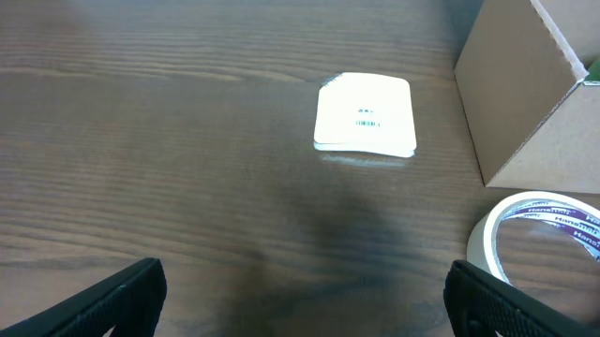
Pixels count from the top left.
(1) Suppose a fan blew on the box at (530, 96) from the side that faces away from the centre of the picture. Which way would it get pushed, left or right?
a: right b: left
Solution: b
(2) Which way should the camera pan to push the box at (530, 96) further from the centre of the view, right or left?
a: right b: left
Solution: b
